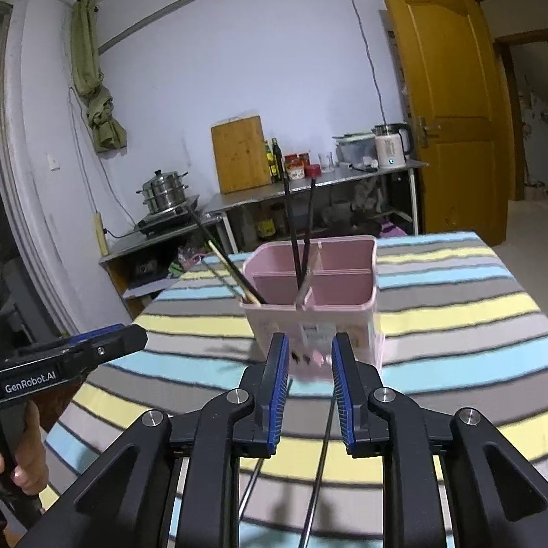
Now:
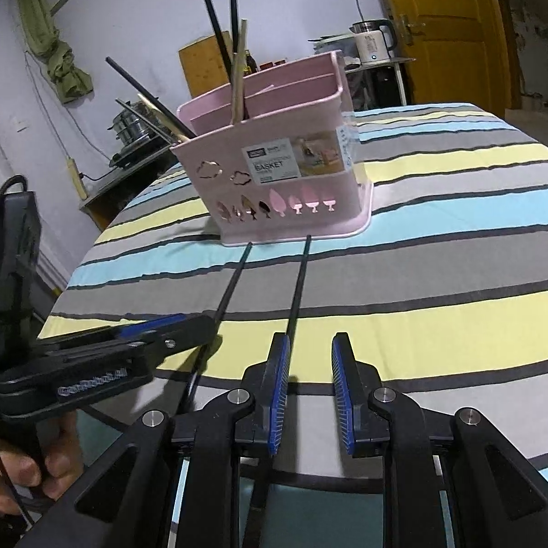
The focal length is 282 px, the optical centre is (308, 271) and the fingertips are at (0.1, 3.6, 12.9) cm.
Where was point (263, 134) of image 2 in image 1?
[317, 319]
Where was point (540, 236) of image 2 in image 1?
[498, 389]
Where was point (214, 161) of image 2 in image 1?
[276, 325]
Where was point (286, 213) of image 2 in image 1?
[322, 364]
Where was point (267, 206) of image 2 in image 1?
[309, 358]
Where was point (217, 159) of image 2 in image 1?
[278, 323]
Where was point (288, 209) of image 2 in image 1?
[324, 362]
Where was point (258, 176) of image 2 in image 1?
[308, 341]
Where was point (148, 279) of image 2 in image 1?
[202, 388]
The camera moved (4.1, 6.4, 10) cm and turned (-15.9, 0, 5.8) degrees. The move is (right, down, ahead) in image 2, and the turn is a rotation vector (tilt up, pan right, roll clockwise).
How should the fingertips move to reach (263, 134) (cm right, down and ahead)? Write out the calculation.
Match in image 1: (317, 319)
Lens distortion: too large to triangulate
Depth ≈ 17.6 cm
Right of the camera ≈ -3.0 cm
Down from the camera ≈ -9.4 cm
From the fingertips = (right, down, depth) − fingertips = (-3.0, -9.4, 17.6) − (0.1, 3.6, 12.9) = (-3.1, -13.0, 4.7) cm
Between the fingers? no
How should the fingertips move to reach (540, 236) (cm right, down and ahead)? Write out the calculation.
Match in image 1: (498, 389)
Lens distortion: too large to triangulate
Depth ≈ 15.3 cm
Right of the camera ≈ 17.0 cm
Down from the camera ≈ -2.6 cm
From the fingertips = (right, down, depth) − fingertips = (17.0, -2.6, 15.3) − (0.1, 3.6, 12.9) = (16.9, -6.2, 2.4) cm
Between the fingers? no
